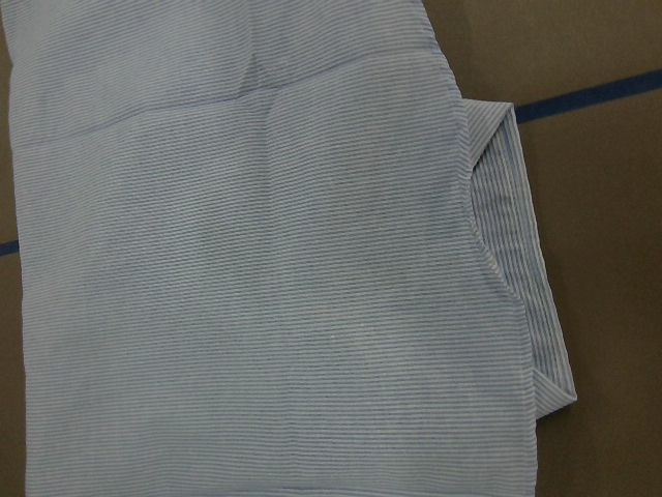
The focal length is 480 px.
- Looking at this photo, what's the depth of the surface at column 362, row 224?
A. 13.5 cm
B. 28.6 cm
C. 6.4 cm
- B. 28.6 cm
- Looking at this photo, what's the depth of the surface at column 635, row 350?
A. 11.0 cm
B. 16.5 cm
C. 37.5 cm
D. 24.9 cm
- D. 24.9 cm
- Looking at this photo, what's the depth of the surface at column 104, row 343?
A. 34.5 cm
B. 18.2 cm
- A. 34.5 cm
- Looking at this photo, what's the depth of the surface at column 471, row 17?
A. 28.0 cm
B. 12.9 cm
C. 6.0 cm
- A. 28.0 cm
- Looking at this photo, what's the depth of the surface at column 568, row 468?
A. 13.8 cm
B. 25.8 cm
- B. 25.8 cm
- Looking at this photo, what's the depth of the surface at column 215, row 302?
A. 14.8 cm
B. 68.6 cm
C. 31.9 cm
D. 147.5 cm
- C. 31.9 cm
